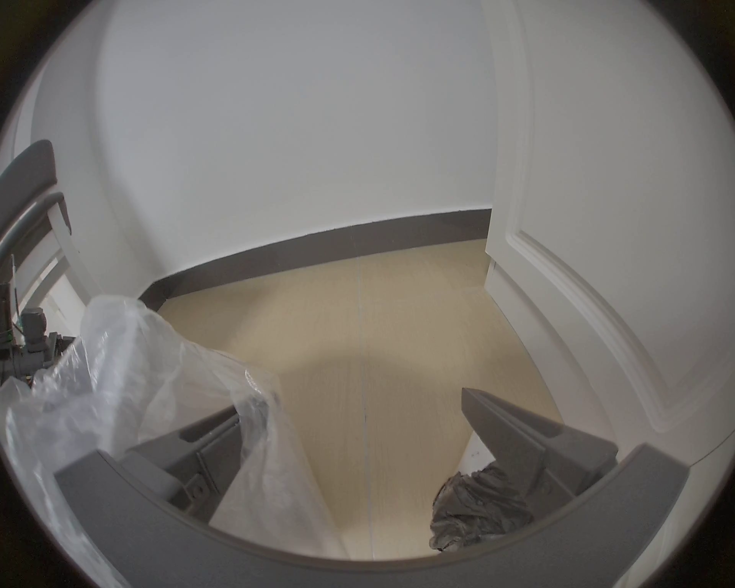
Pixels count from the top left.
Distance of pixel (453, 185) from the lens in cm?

42.6 cm.

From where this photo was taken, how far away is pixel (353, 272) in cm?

48.7 cm.

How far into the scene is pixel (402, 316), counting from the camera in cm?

35.2 cm.

